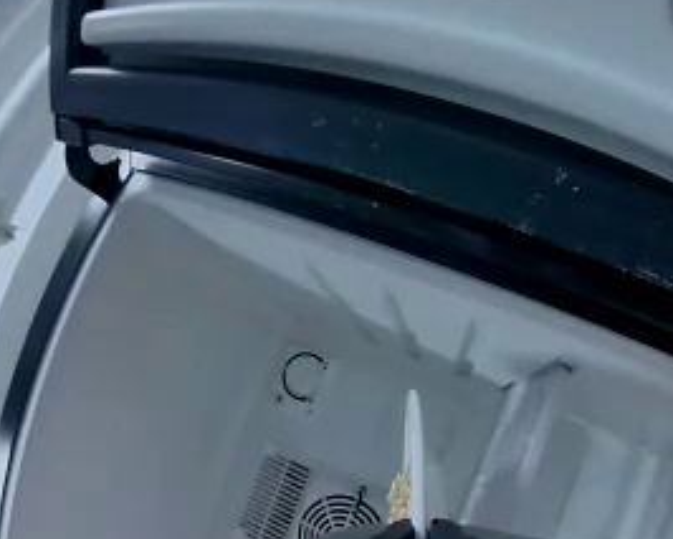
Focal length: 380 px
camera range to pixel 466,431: 29.3 centimeters.
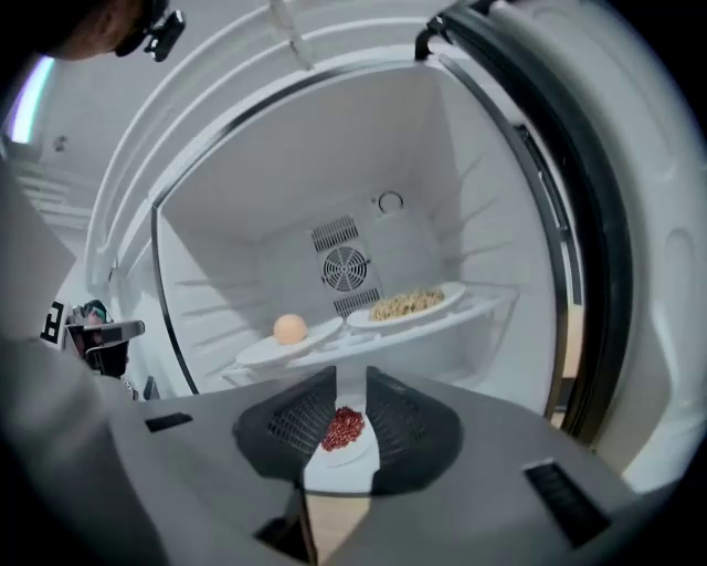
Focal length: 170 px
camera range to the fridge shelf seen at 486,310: 13.0 centimeters.
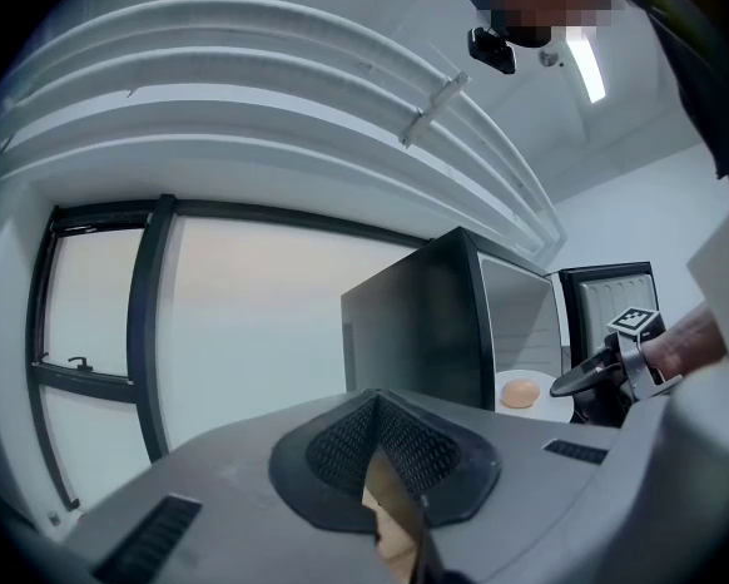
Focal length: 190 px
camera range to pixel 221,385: 65.1 centimeters.
